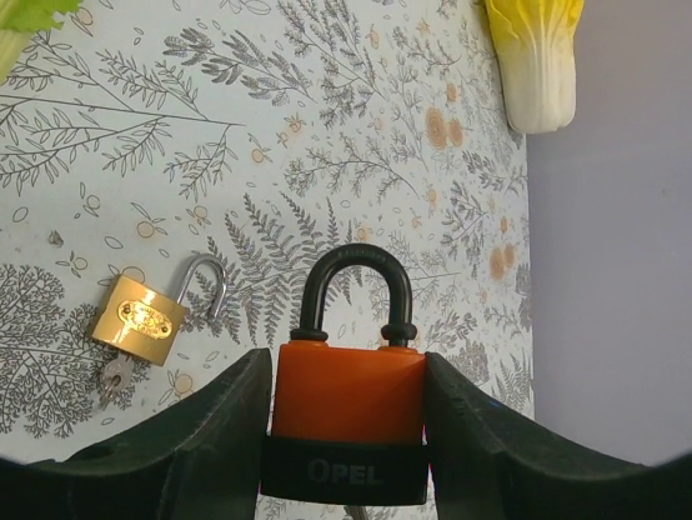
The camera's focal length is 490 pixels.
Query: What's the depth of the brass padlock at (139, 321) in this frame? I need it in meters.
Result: Somewhere near 0.222 m.
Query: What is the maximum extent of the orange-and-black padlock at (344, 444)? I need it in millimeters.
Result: I'd say 70 mm.
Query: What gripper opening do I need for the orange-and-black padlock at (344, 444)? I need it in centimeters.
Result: The orange-and-black padlock at (344, 444): about 3.9 cm.
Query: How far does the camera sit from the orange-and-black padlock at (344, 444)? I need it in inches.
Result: Looks like 5.0 in.
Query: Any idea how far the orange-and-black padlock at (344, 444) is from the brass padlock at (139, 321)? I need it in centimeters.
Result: About 13.7 cm.
